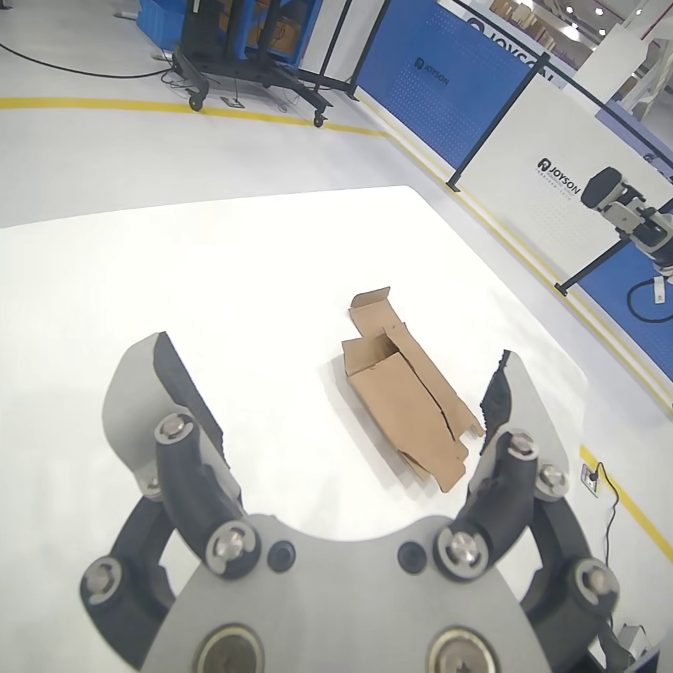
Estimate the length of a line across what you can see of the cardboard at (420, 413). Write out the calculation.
True size ≈ 22.3 cm
Edges: (350, 307), (462, 475)
Apparent size = √((462 - 350)² + (475 - 307)²) = 202 px
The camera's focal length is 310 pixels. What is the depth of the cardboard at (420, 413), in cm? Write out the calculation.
Depth = focal length · true size / apparent size = 310 · 22.3 / 202 = 34.2 cm
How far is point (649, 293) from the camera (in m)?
2.272
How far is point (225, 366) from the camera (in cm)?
26.6
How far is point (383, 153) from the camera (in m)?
2.663
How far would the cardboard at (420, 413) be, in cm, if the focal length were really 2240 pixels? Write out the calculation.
Depth = focal length · true size / apparent size = 2240 · 22.3 / 202 = 247.3 cm
